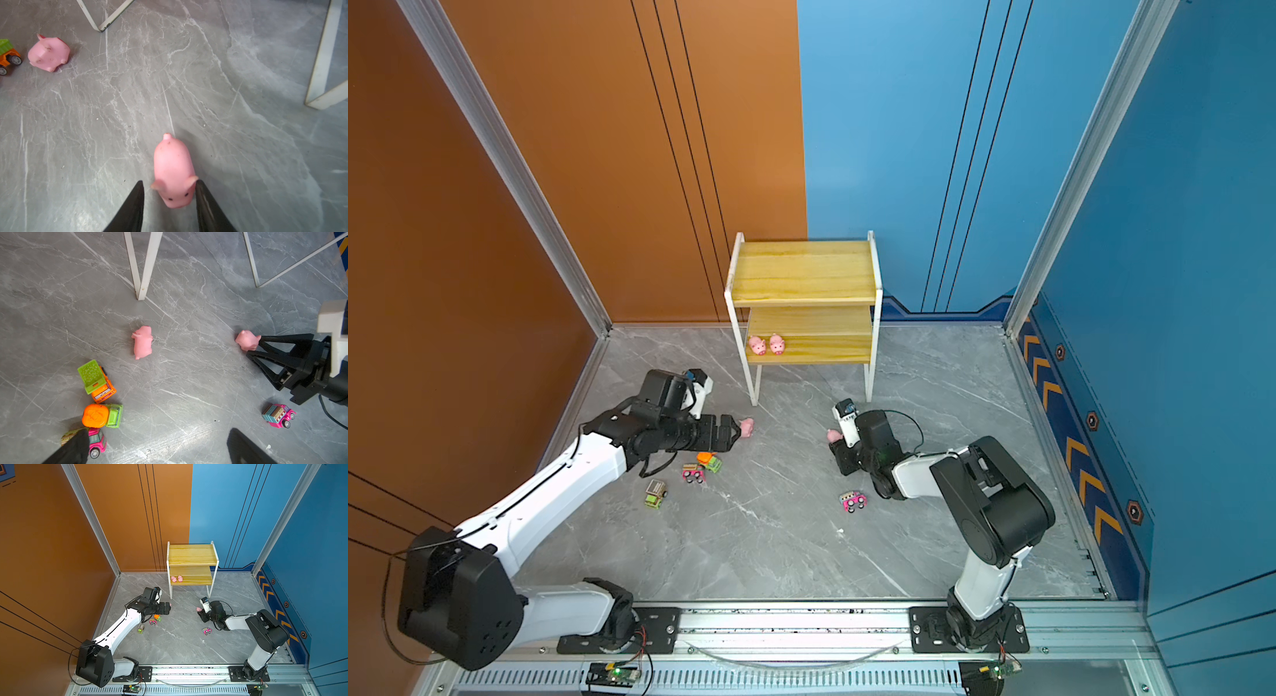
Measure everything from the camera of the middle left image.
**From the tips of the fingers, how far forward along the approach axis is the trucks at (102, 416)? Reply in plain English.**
About 66 mm.

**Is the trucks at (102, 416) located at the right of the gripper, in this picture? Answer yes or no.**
no

